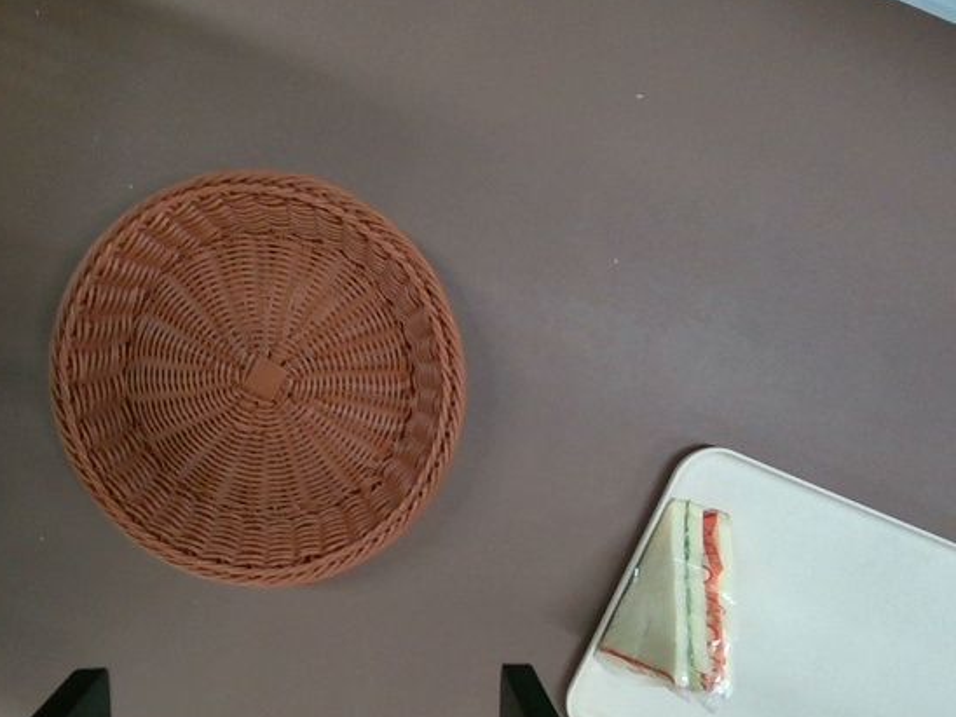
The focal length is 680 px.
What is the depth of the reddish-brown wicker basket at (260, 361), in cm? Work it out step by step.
True size ~ 28.9 cm
Opposite edges: (257, 173), (257, 583)
Size in pixels = 583 - 173 = 410 px
Distance = focal length * true size / size in pixels = 680 * 28.9 / 410 = 47.9 cm
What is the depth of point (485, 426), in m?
0.532
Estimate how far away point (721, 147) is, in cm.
50.0
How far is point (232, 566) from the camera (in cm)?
49.9
